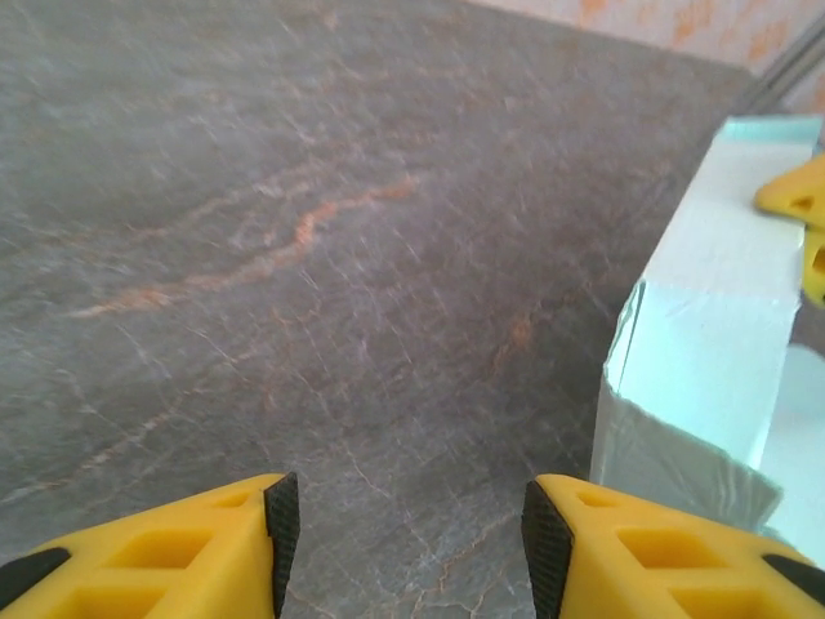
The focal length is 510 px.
[request] how far to the paper box seen at (694, 364) from the fingertips
Tell me briefly.
[reply] The fingertips are 3.1 in from the paper box seen at (694, 364).
